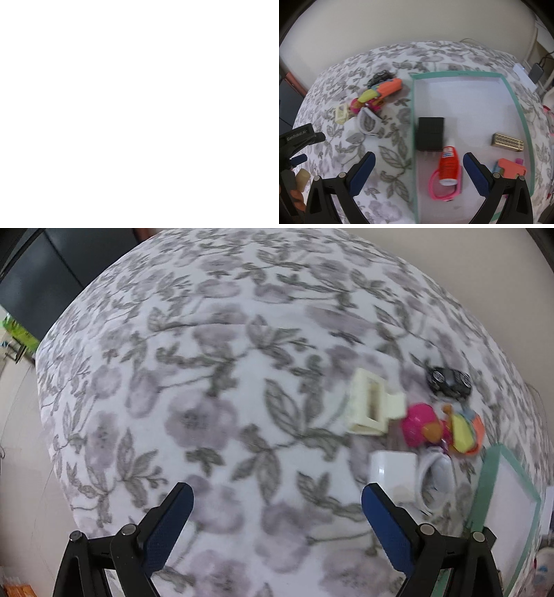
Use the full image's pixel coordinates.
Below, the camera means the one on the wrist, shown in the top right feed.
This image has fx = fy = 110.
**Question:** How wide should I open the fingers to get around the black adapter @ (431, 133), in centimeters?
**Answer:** 4.1cm

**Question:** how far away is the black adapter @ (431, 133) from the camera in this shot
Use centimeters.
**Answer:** 15.4cm

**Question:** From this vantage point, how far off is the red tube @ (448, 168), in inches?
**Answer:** 4.6in

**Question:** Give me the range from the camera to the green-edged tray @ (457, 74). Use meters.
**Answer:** 0.207m

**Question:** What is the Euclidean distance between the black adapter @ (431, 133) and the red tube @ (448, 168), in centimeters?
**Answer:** 5.6cm

